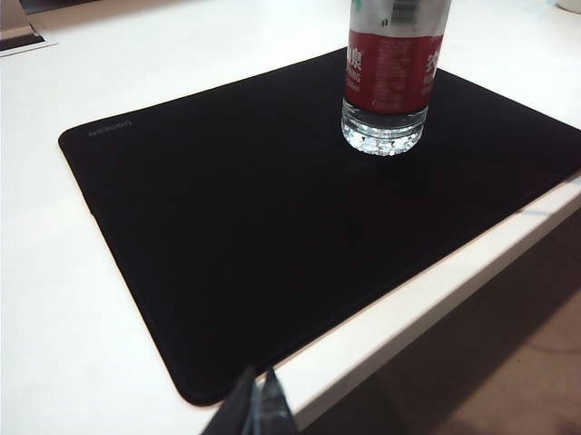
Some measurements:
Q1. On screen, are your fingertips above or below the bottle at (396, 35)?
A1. below

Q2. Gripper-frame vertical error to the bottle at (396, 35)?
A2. up by 55 mm

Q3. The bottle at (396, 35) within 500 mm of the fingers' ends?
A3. yes

